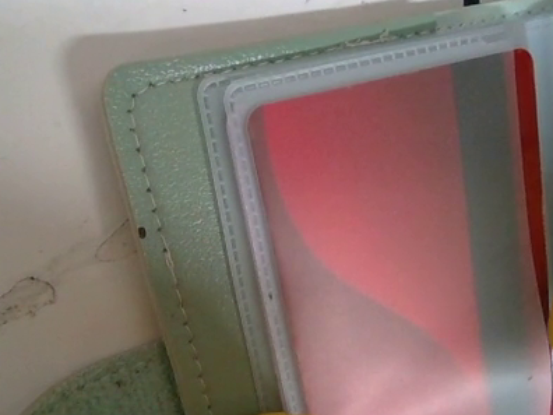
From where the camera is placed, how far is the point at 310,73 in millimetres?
90

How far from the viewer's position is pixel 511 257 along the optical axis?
4.32 inches

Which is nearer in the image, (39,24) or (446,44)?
(39,24)

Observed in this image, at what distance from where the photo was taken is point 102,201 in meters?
0.081

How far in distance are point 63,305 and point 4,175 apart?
0.020 m

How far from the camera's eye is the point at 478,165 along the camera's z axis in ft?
0.343

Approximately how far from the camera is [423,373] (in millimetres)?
104

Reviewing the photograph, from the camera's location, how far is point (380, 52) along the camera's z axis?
9.4cm

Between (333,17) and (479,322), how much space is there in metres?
0.064

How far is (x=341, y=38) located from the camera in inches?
3.69

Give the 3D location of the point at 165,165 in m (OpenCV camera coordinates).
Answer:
(-0.017, -0.006, 0.083)

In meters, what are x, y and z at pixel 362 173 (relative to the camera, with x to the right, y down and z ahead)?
(0.015, -0.006, 0.095)

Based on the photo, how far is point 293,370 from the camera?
0.302 feet

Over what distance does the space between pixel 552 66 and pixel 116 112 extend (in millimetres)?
84

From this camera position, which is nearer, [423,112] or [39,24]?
[39,24]

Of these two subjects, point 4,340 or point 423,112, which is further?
point 423,112

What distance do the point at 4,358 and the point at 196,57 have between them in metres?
0.052

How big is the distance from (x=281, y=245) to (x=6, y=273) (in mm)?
41

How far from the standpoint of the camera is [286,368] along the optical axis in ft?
0.300

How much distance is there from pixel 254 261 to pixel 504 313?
2.21 inches

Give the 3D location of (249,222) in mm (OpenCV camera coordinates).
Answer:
(-4, 2, 87)
